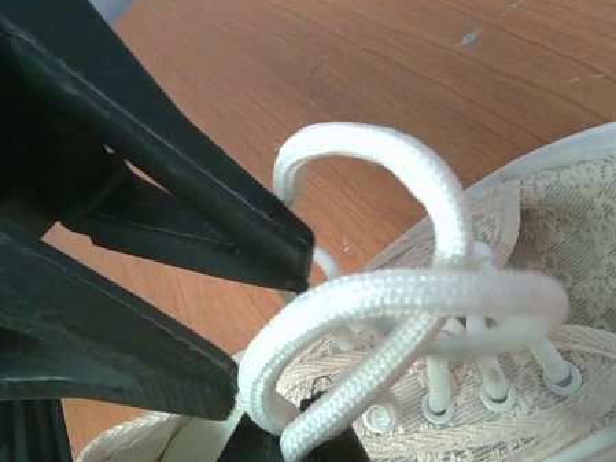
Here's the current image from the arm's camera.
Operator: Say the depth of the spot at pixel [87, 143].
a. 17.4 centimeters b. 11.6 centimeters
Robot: b
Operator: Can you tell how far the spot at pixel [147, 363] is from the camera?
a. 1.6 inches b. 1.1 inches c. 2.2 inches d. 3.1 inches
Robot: d
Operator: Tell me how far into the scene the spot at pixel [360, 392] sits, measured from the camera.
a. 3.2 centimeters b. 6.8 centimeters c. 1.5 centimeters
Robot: b
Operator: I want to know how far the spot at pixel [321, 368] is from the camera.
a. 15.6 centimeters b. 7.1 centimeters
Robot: a
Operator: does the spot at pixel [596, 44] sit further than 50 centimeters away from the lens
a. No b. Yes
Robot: a
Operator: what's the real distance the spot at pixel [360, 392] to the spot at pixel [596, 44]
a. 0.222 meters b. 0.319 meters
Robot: a
